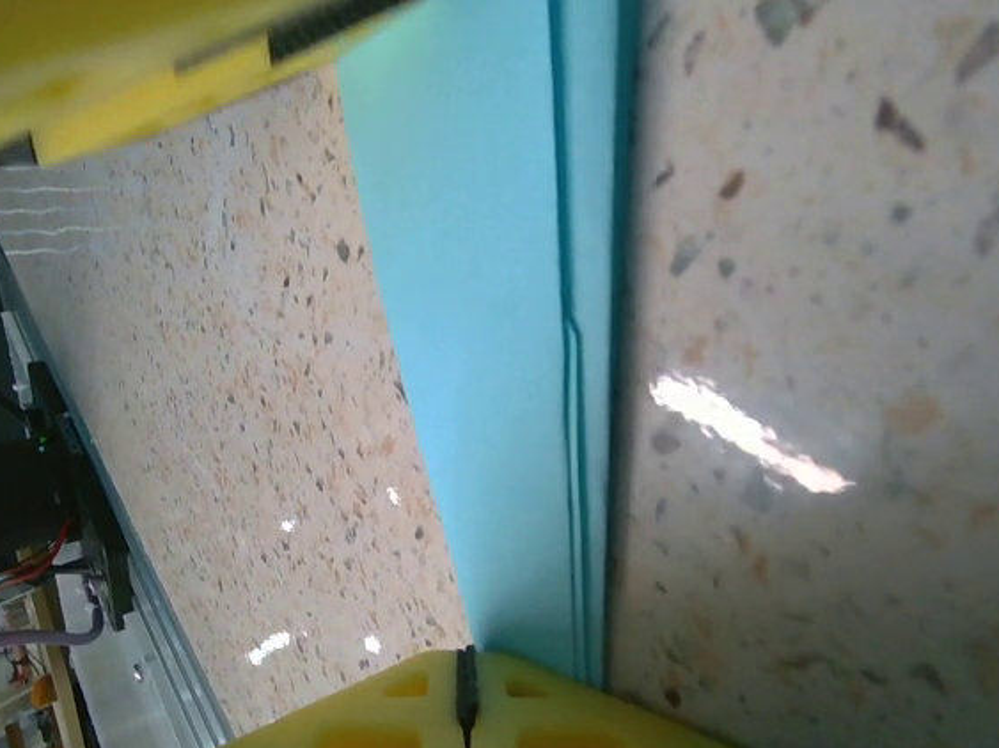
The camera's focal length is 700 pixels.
- the narrow folded strip at (476, 266) from gripper fingertips: 5.5 centimetres
